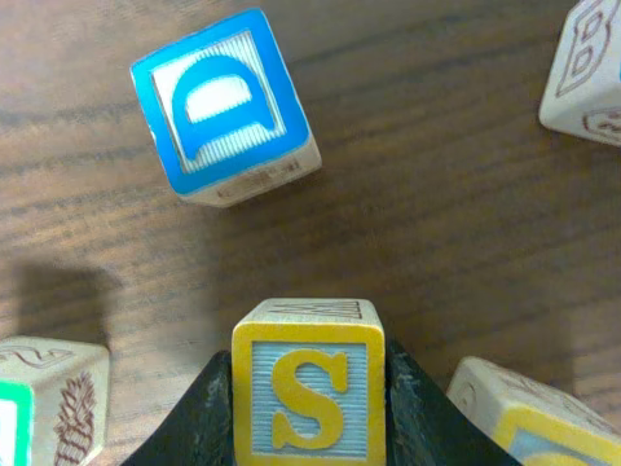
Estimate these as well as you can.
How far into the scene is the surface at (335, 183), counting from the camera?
The surface at (335, 183) lies at roughly 11.1 centimeters from the camera.
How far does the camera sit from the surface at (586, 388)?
The depth of the surface at (586, 388) is 10.6 centimeters.
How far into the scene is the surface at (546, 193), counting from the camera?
Looking through the camera, the surface at (546, 193) is about 10.7 centimeters away.
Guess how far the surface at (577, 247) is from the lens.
Judging by eye, the surface at (577, 247) is 10.6 centimeters from the camera.
